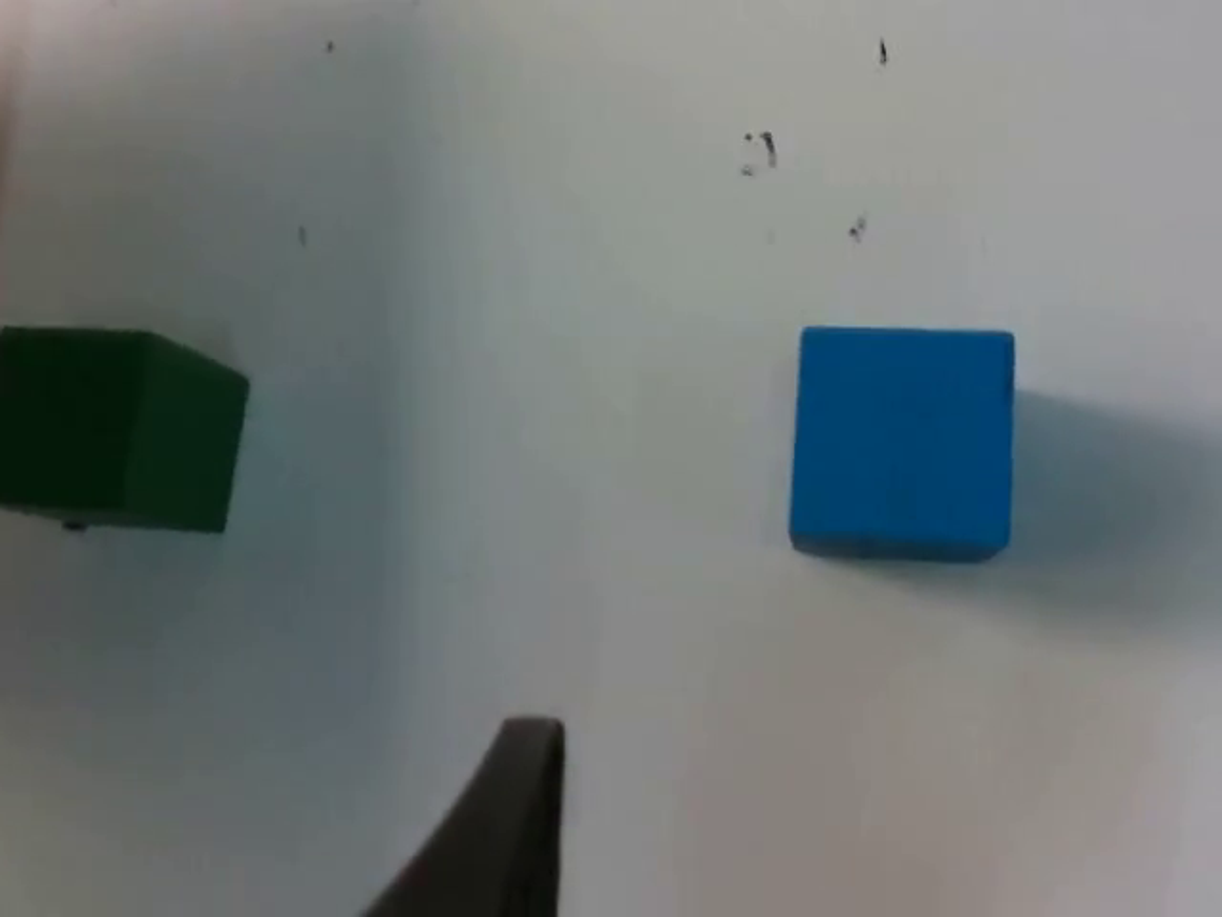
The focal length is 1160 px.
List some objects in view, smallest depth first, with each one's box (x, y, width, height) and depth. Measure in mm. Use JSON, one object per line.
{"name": "blue cube", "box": [790, 327, 224, 235], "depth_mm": 264}
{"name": "green cube", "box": [0, 327, 248, 204], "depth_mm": 309}

